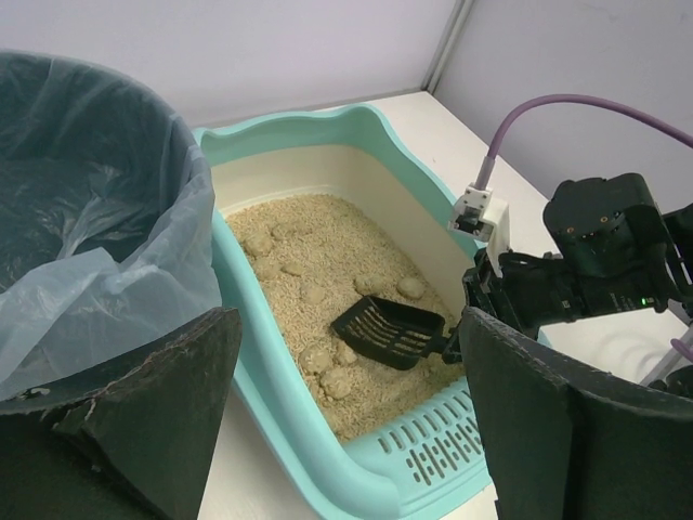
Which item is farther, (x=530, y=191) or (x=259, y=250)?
(x=530, y=191)

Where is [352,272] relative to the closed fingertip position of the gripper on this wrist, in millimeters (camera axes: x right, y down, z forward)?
(7, -7, 426)

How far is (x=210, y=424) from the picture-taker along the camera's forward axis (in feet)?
0.40

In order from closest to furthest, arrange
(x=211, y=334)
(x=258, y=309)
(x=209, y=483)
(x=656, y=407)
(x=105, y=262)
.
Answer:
1. (x=656, y=407)
2. (x=211, y=334)
3. (x=105, y=262)
4. (x=258, y=309)
5. (x=209, y=483)

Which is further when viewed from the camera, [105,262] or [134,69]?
[134,69]

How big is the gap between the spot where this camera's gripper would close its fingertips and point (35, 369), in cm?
14.6

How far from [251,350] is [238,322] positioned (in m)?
0.23

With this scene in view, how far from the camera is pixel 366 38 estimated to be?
79.7cm

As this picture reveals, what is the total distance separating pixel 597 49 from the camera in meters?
0.72

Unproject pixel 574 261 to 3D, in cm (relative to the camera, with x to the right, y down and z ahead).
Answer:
(17.5, -0.2, 32.4)

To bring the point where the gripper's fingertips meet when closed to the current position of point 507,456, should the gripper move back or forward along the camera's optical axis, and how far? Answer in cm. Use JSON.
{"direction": "back", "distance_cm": 4.6}

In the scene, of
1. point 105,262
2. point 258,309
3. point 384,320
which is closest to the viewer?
point 105,262

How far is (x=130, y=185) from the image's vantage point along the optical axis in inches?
14.01

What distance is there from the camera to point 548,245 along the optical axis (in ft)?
2.44

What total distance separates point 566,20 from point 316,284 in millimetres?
655

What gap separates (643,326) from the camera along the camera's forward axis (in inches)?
26.83

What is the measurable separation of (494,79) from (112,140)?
0.80 m

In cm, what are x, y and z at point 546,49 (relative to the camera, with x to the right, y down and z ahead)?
(37.2, -40.1, 78.4)

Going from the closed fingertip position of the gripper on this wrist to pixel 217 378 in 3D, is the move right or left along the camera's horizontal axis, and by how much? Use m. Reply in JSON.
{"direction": "left", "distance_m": 0.039}

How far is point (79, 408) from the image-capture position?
0.06 m

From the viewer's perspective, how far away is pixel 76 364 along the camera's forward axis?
0.20 metres

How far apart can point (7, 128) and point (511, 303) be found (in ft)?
1.41

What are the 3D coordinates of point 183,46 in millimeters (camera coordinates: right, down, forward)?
(-237, -317, 610)

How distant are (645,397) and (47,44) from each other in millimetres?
676

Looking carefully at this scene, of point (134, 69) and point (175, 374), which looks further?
point (134, 69)

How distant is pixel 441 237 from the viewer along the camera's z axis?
1.795 ft

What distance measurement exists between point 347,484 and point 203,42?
61.8cm
